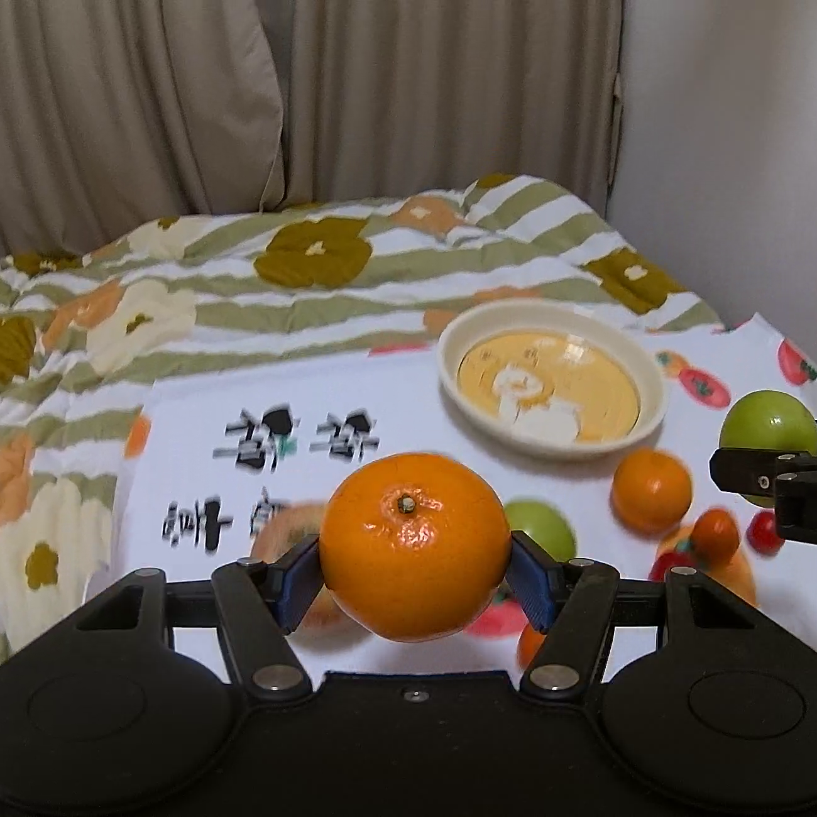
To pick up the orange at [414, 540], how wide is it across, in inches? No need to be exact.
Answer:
2 inches
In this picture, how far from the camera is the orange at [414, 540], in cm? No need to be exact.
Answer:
12 centimetres
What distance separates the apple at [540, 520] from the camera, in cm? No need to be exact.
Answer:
26 centimetres
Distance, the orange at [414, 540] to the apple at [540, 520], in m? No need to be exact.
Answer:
0.15 metres
